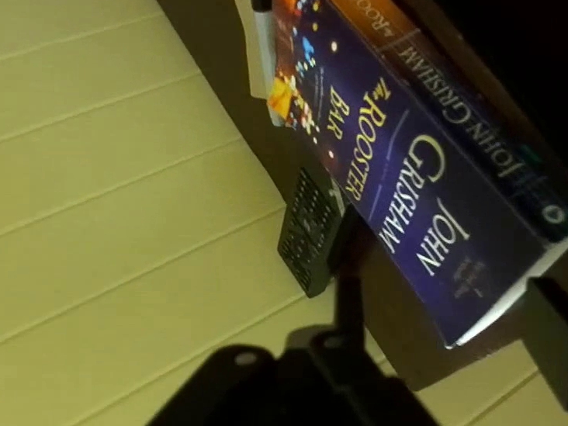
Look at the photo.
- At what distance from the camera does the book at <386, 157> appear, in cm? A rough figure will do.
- approx. 27 centimetres
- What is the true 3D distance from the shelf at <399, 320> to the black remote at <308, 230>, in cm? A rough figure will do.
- approx. 9 centimetres
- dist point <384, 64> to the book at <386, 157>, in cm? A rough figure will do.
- approx. 4 centimetres
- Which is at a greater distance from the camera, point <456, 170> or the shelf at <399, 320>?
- the shelf at <399, 320>
